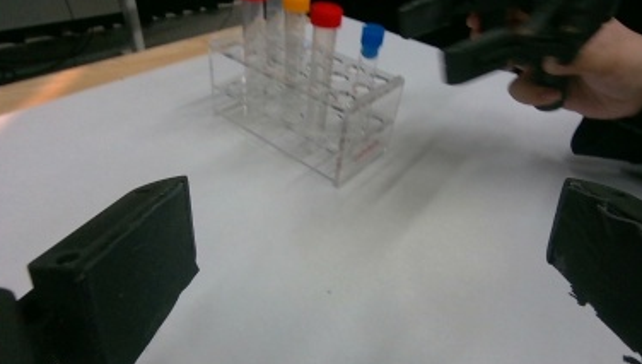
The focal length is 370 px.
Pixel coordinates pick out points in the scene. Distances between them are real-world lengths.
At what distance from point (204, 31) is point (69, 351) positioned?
7.844 feet

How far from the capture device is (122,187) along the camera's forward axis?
279 mm

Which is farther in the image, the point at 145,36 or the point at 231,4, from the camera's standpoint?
the point at 231,4

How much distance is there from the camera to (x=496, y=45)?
20.8cm

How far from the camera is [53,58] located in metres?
1.735

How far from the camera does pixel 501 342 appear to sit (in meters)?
0.210

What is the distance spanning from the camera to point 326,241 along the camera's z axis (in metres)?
0.256

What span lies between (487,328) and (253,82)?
0.840 feet

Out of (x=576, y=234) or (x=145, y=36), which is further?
(x=145, y=36)

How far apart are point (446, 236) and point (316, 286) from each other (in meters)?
0.106

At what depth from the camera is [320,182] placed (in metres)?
0.304

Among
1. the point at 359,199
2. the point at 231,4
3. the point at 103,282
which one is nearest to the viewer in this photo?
the point at 103,282

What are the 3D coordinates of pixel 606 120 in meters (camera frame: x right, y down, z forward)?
(0.260, -0.056, 0.324)

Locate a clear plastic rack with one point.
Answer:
(350, 134)

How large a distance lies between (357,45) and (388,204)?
33.8cm

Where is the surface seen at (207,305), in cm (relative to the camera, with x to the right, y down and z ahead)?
(-6.4, 7.0, 21.3)

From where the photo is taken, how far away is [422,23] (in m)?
0.279

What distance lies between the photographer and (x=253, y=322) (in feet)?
0.682
